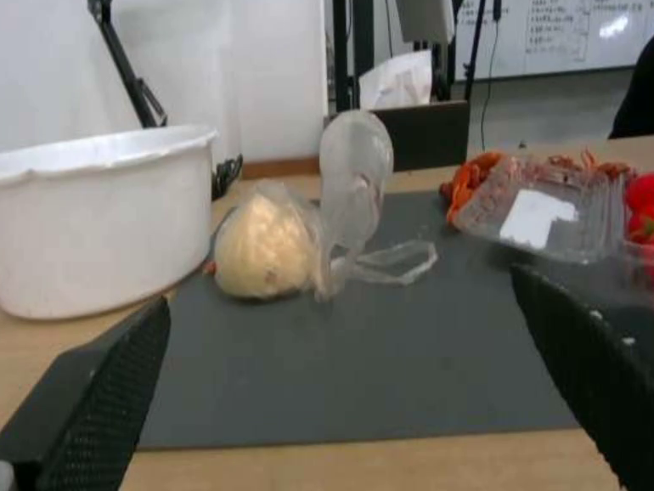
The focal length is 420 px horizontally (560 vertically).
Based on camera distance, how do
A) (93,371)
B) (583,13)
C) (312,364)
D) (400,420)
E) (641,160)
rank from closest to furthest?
(93,371) → (400,420) → (312,364) → (641,160) → (583,13)

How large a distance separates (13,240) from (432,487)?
1.016 feet

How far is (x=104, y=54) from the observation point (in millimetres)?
712

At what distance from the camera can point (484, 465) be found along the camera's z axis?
18.9 centimetres

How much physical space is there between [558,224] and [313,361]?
0.231 m

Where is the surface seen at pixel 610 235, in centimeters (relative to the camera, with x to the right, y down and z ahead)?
(21.4, -0.5, 32.3)

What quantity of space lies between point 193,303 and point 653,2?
3.225 metres

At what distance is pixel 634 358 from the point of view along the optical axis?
0.079 meters

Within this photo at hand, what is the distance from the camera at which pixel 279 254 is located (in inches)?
12.07

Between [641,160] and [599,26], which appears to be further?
[599,26]

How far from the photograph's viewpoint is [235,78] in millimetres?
719

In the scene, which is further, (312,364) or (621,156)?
(621,156)

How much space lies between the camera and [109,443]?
83 millimetres

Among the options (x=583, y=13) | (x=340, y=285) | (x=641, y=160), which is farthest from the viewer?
(x=583, y=13)

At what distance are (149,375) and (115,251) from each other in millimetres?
245

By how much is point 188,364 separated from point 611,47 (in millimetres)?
3113

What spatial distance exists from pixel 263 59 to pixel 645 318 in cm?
68.7

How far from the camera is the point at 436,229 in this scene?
0.438 meters

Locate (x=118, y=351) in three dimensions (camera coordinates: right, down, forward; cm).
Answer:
(-4.7, 1.8, 8.9)

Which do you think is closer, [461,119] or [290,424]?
[290,424]

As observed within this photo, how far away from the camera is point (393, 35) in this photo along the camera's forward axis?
2.599 m

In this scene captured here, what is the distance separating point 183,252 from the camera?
0.364 meters

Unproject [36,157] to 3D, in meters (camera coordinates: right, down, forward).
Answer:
(-0.309, -0.070, 0.418)
